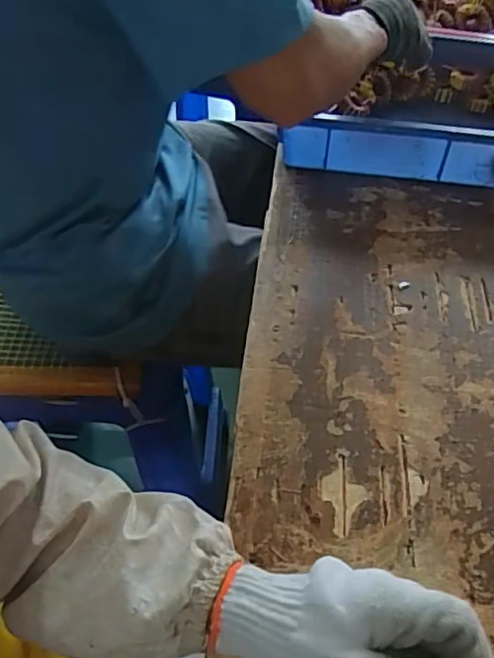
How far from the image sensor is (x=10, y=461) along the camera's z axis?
338mm

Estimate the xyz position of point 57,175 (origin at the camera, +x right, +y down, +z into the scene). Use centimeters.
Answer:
(-21.7, -17.5, 70.2)

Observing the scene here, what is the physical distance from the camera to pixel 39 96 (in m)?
0.62

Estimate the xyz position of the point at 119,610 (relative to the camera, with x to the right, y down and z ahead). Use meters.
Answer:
(-0.068, 0.153, 0.302)

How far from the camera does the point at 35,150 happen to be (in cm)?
67.9

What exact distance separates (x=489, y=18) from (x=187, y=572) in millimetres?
993

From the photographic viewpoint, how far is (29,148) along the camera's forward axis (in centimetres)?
67.7

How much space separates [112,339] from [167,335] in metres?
0.06

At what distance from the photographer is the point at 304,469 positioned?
0.46 m

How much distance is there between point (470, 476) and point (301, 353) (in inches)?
7.51

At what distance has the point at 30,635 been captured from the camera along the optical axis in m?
0.33

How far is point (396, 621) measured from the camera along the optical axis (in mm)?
276

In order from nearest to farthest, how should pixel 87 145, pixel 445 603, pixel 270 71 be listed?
pixel 445 603 < pixel 270 71 < pixel 87 145

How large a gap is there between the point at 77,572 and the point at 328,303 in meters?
0.36

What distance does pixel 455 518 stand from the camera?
0.43 m

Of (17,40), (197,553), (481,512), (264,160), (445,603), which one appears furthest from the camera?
(264,160)

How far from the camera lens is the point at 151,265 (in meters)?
0.62

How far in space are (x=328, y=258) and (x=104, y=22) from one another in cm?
30.5

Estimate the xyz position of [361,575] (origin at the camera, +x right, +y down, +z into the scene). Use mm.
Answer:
(65, 140, 303)

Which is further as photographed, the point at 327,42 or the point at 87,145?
the point at 87,145

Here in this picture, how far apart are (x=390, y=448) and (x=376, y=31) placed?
18.18 inches

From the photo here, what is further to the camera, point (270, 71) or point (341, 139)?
point (341, 139)
